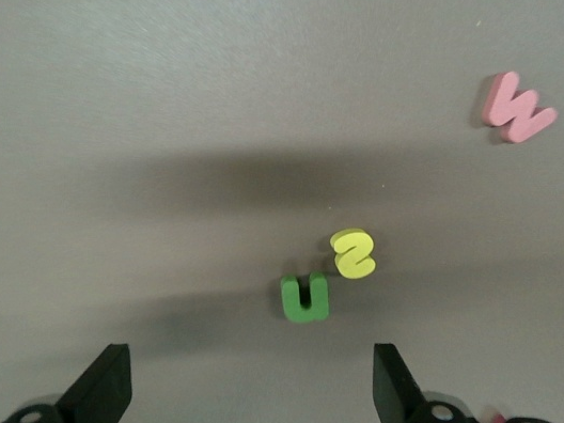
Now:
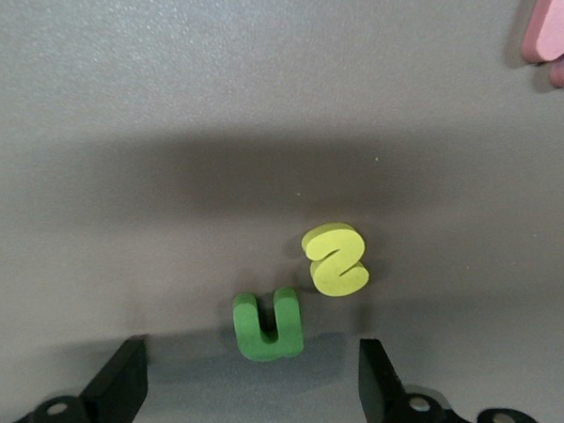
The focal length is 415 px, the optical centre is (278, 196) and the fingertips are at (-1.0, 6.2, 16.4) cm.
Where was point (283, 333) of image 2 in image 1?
[315, 303]
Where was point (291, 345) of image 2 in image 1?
[320, 312]
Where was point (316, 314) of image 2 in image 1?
[338, 290]
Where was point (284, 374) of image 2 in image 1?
[316, 331]
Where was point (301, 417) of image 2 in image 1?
[327, 364]
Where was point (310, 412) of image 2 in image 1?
[333, 361]
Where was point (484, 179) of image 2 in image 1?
[456, 201]
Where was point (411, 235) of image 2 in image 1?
[405, 238]
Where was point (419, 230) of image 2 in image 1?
[411, 234]
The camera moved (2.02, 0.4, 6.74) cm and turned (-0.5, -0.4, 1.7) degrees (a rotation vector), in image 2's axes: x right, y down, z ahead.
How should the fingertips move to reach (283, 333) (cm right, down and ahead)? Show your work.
Match in image 1: (315, 303)
Lens distortion: small
Without the rotation = (315, 303) rotated by (0.5, 0.4, -1.7) degrees = (321, 298)
Shift in x = 321 - 283 = 38 px
Pixels from centre = 321 - 278 = 43 px
Depth = (focal length * move right - pixels from centre * move ahead) / shift = (415 * 2.02 - 43 * 6.74) / 38 = (838.3 - 289.82) / 38 = 548.48 / 38 = 14.4 cm
Right of the camera = (x - centre x) * depth / focal length = (283 - 278) * 14.4 / 415 = 0.2 cm
Down from the camera = (y - centre y) * depth / focal length = (333 - 196) * 14.4 / 415 = 4.8 cm
Offset = (right, down, depth) - fingertips = (0.2, 4.8, 14.4) - (-1.0, 6.2, 16.4) = (1.2, -1.4, -2.0) cm
Between the fingers? maybe
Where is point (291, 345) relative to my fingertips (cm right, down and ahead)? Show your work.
Match in image 1: (320, 312)
Lens distortion: small
Without the rotation = (320, 312) rotated by (0.5, 0.4, -1.7) degrees = (326, 307)
Shift in y = 307 - 345 = -38 px
Pixels from centre = 307 - 196 = 111 px
Depth = (focal length * move down - pixels from centre * move ahead) / shift = (415 * 0.4 - 111 * 6.74) / (-38) = (166 - 748.14) / (-38) = -582.14 / (-38) = 15.3 cm
Right of the camera = (x - centre x) * depth / focal length = (291 - 278) * 15.3 / 415 = 0.5 cm
Down from the camera = (y - centre y) * depth / focal length = (345 - 196) * 15.3 / 415 = 5.5 cm
Offset = (right, down, depth) - fingertips = (0.5, 5.5, 15.3) - (-1.0, 6.2, 16.4) = (1.5, -0.7, -1.1) cm
Between the fingers? yes
